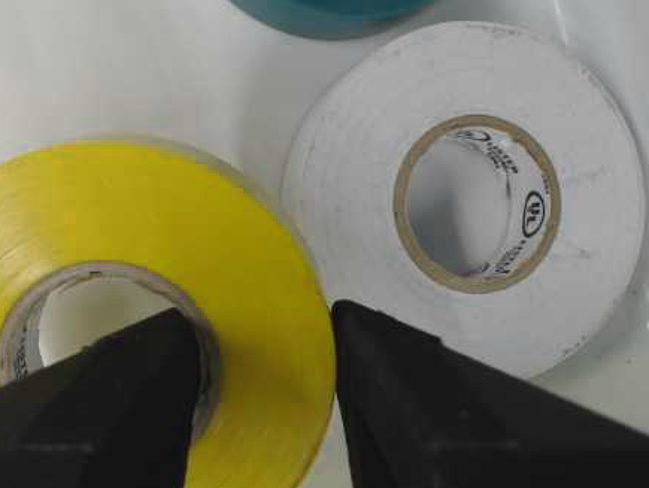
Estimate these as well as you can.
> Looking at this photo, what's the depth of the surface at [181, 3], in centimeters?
Roughly 20.7 cm.
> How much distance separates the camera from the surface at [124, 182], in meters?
I'd estimate 0.133 m.
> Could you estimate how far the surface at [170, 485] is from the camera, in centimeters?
Looks like 13.2 cm.
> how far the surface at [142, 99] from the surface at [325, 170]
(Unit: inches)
About 1.7 in.
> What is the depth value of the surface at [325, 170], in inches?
Its depth is about 7.7 in.
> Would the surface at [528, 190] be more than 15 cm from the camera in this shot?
Yes.
